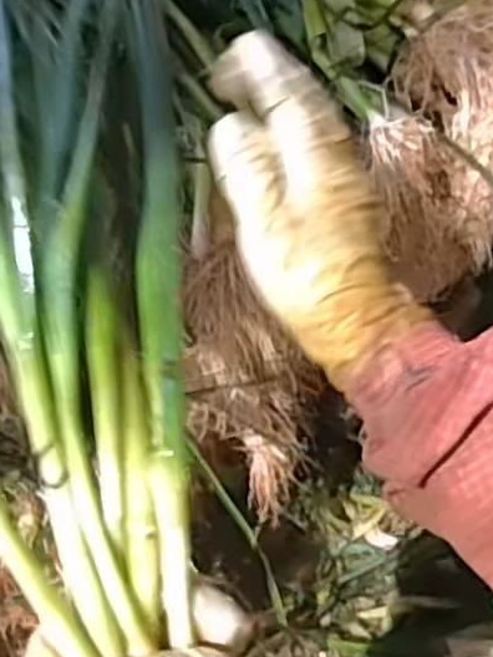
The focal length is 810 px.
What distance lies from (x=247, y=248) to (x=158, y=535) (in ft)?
0.448

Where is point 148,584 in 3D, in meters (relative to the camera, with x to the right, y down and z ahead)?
(-0.039, 0.103, 0.317)

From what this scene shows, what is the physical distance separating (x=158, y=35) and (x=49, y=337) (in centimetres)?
21.6

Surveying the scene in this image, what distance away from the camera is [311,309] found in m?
0.365

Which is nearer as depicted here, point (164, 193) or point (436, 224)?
point (164, 193)

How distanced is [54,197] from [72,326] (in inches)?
2.49

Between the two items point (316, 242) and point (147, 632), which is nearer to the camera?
point (147, 632)

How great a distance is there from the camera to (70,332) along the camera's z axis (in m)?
0.339

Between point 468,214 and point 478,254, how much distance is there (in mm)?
34

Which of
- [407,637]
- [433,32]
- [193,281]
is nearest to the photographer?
[193,281]

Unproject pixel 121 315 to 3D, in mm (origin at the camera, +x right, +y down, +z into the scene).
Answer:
(-56, -5, 359)

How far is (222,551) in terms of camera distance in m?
0.705

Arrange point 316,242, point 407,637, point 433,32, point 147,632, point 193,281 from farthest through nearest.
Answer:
point 407,637
point 433,32
point 193,281
point 316,242
point 147,632

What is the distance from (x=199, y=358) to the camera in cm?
55.5

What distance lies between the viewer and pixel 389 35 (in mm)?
626

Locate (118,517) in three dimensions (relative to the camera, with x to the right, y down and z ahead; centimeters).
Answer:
(-5.1, 7.6, 31.8)

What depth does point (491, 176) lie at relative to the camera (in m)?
0.645

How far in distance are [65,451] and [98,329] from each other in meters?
0.055

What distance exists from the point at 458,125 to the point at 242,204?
29.9 cm

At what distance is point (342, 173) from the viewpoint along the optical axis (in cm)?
38.0

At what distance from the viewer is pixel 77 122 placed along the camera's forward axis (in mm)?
382

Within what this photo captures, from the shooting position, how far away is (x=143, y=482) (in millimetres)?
325

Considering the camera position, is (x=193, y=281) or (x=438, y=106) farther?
(x=438, y=106)
